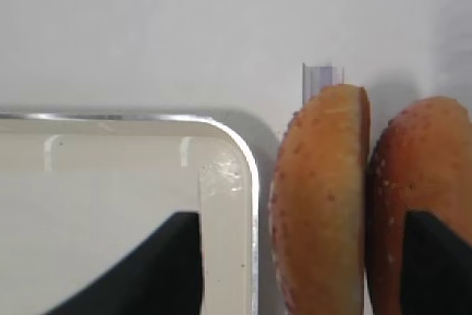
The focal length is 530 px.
### What distance separates the white tray at (229, 188) from the camera? Measure in mm. Reply in plain English.
The depth is 255mm.

### quick check: the white tray at (229, 188) left or right of the tool tip
Reply in plain English.
Confirmed: left.

